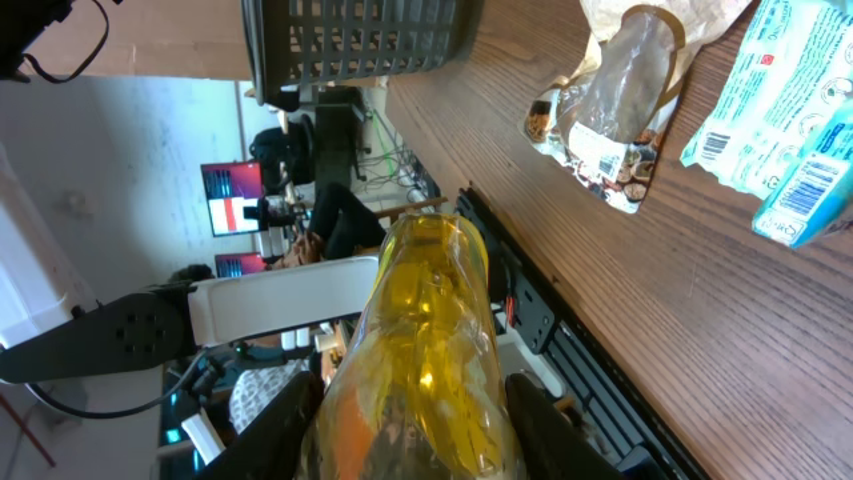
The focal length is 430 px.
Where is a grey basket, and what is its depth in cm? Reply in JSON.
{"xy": [317, 40], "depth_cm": 48.3}
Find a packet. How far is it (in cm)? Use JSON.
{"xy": [596, 119], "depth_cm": 33.8}
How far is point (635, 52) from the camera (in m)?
0.292
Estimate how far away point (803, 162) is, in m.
0.209
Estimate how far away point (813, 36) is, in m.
0.219
